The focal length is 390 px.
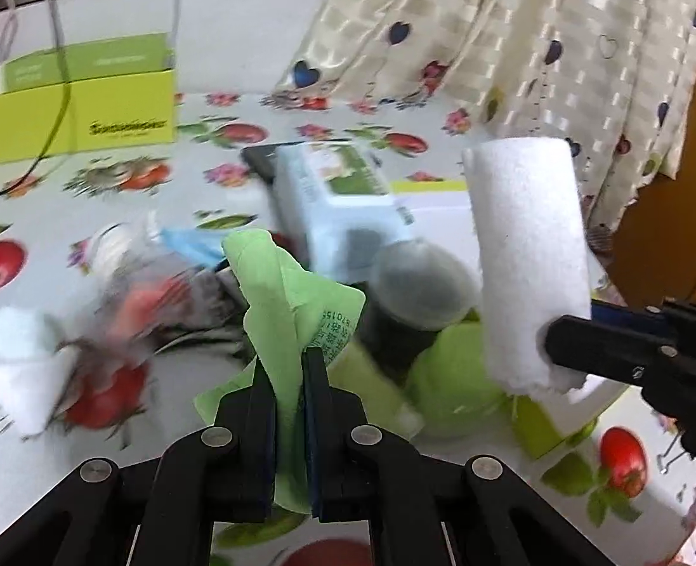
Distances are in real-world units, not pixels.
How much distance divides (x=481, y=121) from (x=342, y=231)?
59.2cm

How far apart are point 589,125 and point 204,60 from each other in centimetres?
81.7

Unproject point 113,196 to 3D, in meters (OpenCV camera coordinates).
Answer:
(-0.229, -0.085, 0.329)

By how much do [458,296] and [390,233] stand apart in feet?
0.24

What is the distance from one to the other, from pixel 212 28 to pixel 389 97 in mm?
332

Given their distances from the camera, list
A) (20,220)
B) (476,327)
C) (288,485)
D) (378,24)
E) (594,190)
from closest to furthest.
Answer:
(288,485) < (476,327) < (20,220) < (378,24) < (594,190)

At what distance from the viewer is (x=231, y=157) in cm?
42.8

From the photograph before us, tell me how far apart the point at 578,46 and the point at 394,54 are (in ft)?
1.48

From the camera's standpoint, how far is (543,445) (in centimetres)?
22.4

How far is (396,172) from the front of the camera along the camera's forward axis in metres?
0.48

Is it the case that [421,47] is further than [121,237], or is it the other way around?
[421,47]

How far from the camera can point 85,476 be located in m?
0.06

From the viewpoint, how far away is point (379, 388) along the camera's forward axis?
0.698ft

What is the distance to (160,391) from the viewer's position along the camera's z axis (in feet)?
0.59

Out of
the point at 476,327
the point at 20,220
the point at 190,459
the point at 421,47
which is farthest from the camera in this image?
the point at 421,47

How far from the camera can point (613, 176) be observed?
811 millimetres

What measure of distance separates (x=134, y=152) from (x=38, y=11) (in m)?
0.35

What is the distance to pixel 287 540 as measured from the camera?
0.17 meters

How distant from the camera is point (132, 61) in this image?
0.34 metres

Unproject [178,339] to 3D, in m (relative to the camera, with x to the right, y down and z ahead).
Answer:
(-0.090, 0.031, 0.194)

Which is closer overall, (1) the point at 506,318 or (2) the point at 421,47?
(1) the point at 506,318

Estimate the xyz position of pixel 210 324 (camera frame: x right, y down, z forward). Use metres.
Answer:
(-0.074, 0.023, 0.202)

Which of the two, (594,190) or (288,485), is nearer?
(288,485)
